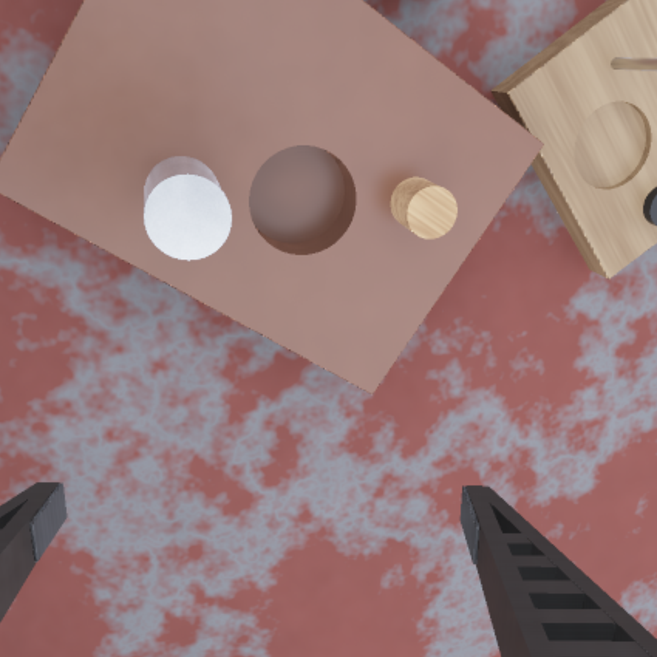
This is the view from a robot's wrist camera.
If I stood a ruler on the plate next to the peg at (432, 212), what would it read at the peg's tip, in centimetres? 2.5
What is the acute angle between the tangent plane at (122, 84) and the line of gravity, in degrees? 90
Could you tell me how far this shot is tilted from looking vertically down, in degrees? 23
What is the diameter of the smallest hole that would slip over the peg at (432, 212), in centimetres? 2.3
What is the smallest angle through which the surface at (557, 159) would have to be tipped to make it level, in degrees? 1
